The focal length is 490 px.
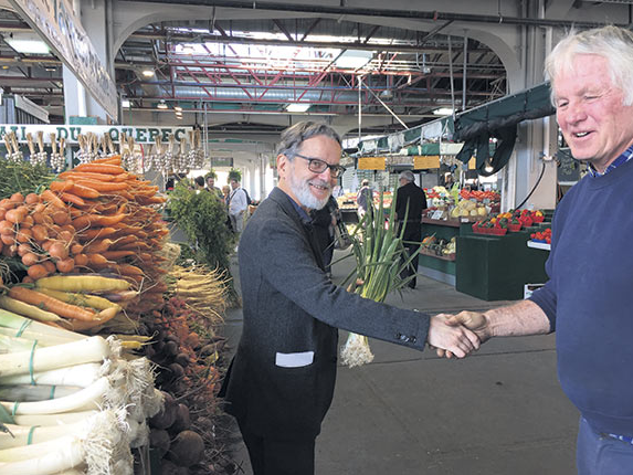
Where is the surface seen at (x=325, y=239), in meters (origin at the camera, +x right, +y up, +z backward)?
(0.06, -0.01, -3.20)

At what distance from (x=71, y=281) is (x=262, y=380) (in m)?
0.69

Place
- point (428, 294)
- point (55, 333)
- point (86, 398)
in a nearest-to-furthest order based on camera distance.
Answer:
point (86, 398) < point (55, 333) < point (428, 294)

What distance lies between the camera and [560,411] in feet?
11.1

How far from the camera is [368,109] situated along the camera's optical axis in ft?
59.1

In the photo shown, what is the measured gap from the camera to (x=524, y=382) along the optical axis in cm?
389

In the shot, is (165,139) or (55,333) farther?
(165,139)

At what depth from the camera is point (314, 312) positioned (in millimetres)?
1471

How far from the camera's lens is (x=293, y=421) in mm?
1651

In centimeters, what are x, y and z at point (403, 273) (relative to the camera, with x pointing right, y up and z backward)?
(151, -62, -842)

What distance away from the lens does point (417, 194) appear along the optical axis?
8.20 metres

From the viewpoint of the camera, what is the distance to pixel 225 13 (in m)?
7.74

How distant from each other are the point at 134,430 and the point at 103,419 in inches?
3.9

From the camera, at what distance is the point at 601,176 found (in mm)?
1293

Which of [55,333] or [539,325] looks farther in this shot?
[539,325]

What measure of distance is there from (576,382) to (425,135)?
27.4 ft

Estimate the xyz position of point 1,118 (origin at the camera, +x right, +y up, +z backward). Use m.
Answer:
(-3.31, 1.25, -5.15)

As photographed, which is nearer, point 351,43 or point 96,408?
point 96,408

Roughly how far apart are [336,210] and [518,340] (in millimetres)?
2680

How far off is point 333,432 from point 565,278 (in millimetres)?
2261

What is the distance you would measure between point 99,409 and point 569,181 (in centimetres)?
994

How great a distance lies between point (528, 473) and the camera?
2.66 meters

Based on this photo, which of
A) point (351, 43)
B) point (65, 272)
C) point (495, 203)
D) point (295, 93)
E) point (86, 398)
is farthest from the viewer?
point (295, 93)
